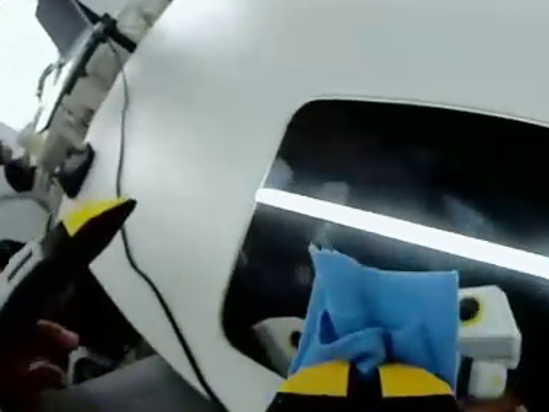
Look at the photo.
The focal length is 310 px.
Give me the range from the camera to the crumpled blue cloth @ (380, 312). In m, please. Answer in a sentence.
The range from the camera to the crumpled blue cloth @ (380, 312) is 0.105 metres.

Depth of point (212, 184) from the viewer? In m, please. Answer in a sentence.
Measured from the camera, point (212, 184) is 0.228 metres away.

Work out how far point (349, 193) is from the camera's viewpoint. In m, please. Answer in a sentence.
The camera is separated from point (349, 193) by 0.154 metres.

